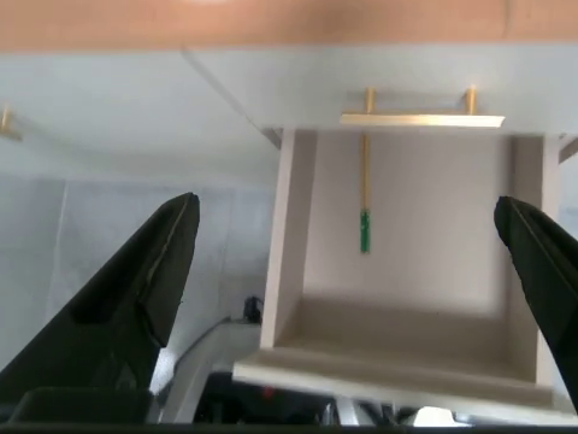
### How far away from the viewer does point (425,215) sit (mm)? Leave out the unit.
626

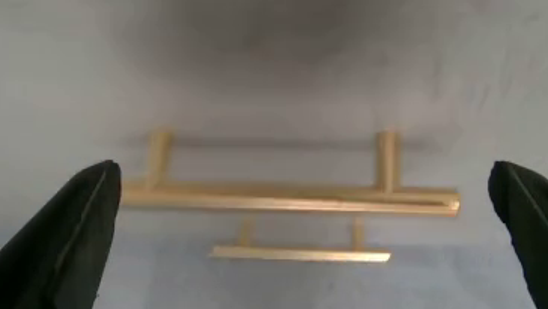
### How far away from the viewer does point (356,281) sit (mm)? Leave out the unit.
575

